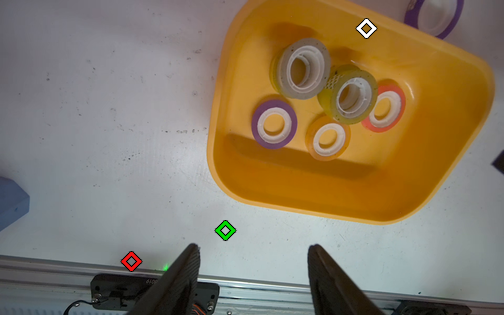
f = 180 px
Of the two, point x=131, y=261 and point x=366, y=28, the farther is point x=131, y=261.
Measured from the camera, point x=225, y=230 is 10.5 inches away.
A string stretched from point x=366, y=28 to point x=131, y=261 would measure 15.6 inches.
